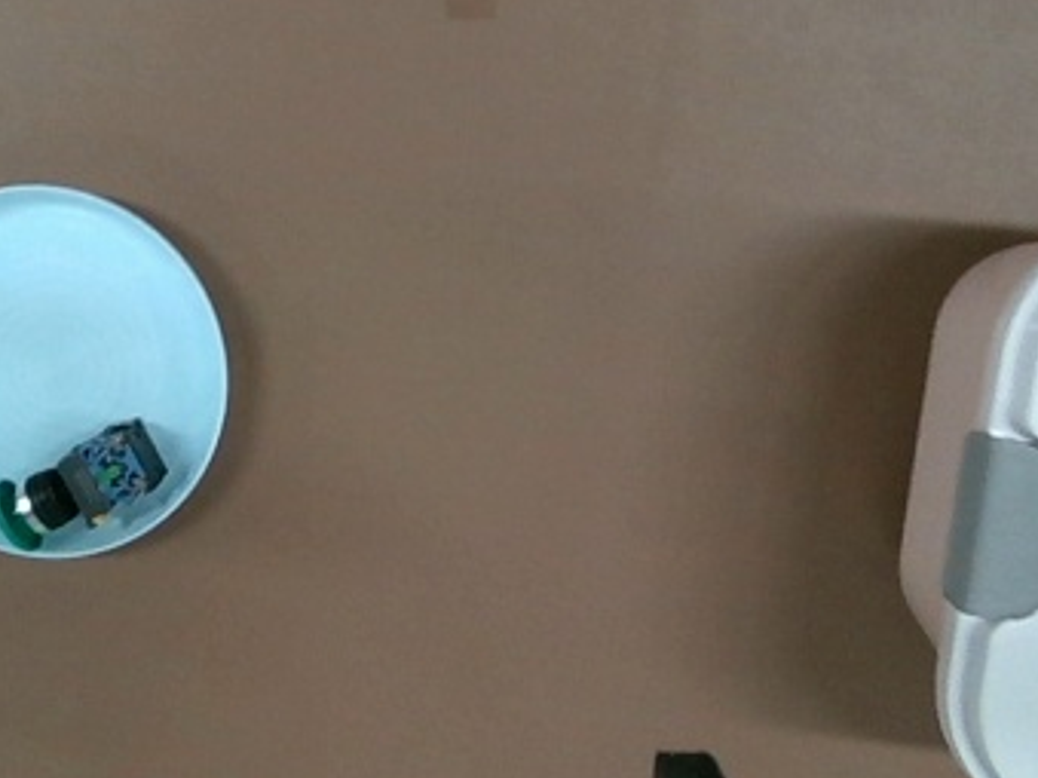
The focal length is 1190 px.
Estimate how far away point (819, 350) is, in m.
0.558
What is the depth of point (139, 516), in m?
0.588
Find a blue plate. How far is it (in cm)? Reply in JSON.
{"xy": [41, 317], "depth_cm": 58.7}
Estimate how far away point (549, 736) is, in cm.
59.6
